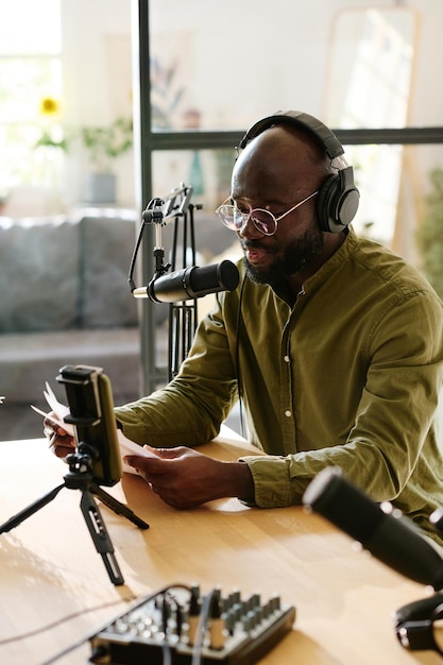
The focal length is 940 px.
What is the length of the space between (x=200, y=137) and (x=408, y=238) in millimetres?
880

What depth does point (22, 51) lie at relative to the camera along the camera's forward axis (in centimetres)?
664

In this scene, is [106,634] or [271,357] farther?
[271,357]

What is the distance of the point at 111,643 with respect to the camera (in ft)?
3.09

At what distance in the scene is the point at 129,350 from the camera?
15.6ft

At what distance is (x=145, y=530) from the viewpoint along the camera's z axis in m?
1.37

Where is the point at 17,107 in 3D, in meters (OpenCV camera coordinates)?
(-1.46, -1.60, 6.69)

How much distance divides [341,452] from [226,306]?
1.75 ft

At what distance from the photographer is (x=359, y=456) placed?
1.46m

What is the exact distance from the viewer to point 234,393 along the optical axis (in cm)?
193

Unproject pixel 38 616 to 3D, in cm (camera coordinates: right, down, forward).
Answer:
(-21, 33, 110)

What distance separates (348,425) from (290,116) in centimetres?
57

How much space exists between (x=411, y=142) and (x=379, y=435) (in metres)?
1.94

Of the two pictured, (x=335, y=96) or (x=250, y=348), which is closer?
(x=250, y=348)

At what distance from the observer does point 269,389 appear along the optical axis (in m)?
1.82

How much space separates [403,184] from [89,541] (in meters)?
2.35

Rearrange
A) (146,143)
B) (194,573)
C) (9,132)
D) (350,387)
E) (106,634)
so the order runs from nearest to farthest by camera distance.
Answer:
(106,634), (194,573), (350,387), (146,143), (9,132)

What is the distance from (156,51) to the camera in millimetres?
3109

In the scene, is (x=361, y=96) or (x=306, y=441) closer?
(x=306, y=441)

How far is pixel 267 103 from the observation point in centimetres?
326

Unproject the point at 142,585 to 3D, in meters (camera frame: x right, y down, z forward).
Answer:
(-0.10, 0.32, 1.17)

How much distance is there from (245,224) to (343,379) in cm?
33

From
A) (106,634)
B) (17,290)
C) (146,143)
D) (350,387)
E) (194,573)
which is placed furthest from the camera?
(17,290)
